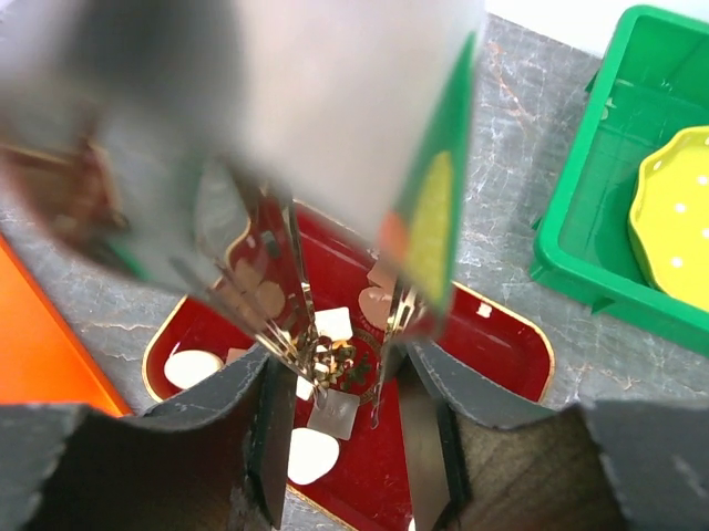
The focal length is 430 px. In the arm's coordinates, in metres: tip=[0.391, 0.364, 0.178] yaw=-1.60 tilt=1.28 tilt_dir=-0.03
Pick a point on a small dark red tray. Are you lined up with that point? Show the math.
Small dark red tray: at (497, 337)
Where the gripper would land, going straight down: (349, 389)
Gap right in the picture ≈ 0.105 m
Gap up in the picture ≈ 0.035 m
Picture right, in the arm's axes = (cos(yaw), sin(yaw)) = (cos(-1.60), sin(-1.60)) = (-0.029, -1.000)
Picture up, in the arm's axes = (-sin(yaw), cos(yaw)) = (1.000, -0.029)
Move = gap right × picture right + gap up × picture up = 0.105 × (-0.029, -1.000) + 0.035 × (1.000, -0.029) = (0.032, -0.106) m
Target = tip + move = (0.391, 0.364) + (0.032, -0.106) = (0.423, 0.258) m
Distance to move = √(0.032² + (-0.106)²) = 0.111 m
Lined up (within 0.02 m)? 0.111 ≥ 0.02, so no
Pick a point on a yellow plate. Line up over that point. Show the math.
Yellow plate: at (671, 216)
Where the gripper would land, going straight down: (349, 389)
Gap right in the picture ≈ 0.247 m
Gap up in the picture ≈ 0.124 m
Picture right, in the arm's axes = (cos(yaw), sin(yaw)) = (cos(-1.60), sin(-1.60)) = (-0.029, -1.000)
Picture up, in the arm's axes = (-sin(yaw), cos(yaw)) = (1.000, -0.029)
Move = gap right × picture right + gap up × picture up = 0.247 × (-0.029, -1.000) + 0.124 × (1.000, -0.029) = (0.117, -0.251) m
Target = tip + move = (0.391, 0.364) + (0.117, -0.251) = (0.508, 0.113) m
Distance to move = √(0.117² + (-0.251)²) = 0.277 m
Lined up already (within 0.02 m)? 0.277 ≥ 0.02, so no
